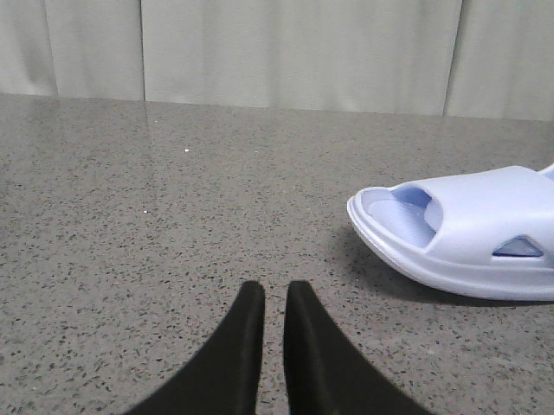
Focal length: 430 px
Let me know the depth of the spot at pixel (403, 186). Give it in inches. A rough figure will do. From the lens, the spot at pixel (403, 186) is about 12 in away.
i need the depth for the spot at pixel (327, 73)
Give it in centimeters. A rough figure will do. Measured from the camera, the spot at pixel (327, 73) is 61 cm away.
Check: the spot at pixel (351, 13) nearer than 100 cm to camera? Yes
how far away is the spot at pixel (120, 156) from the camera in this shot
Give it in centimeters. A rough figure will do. The distance between the lens and the spot at pixel (120, 156) is 42 cm.
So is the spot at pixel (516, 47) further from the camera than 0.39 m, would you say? Yes
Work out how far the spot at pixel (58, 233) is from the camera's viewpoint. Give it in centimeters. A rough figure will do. Seen from the camera, the spot at pixel (58, 233) lies at a depth of 29 cm.
